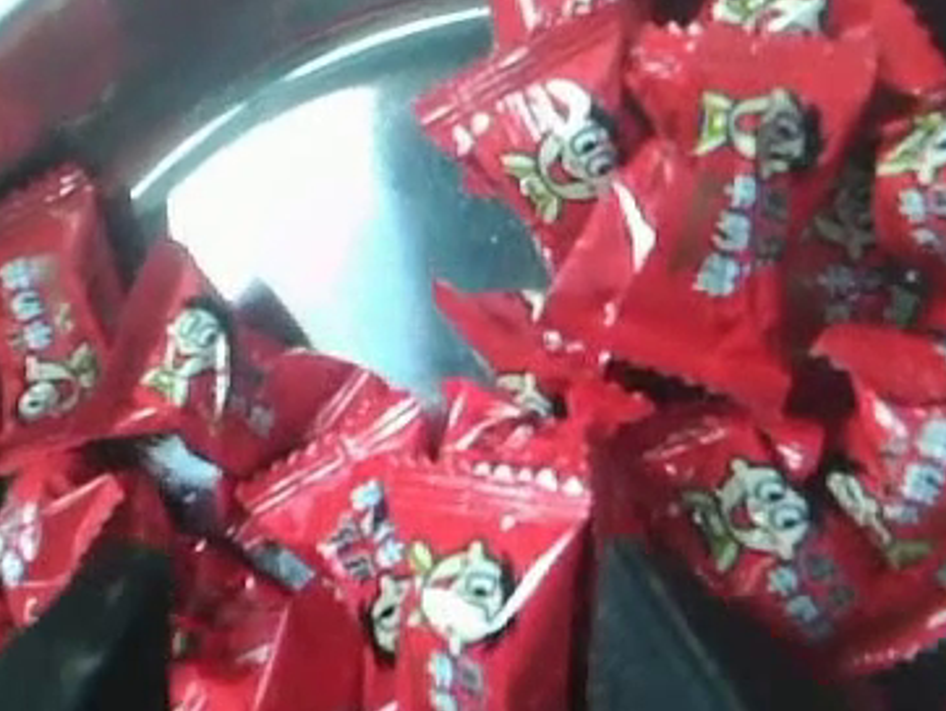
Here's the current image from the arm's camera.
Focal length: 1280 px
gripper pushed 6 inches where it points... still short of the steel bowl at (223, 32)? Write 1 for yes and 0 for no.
0
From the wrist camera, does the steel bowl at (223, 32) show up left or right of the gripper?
left
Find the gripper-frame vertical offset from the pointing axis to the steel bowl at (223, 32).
1.6 inches up
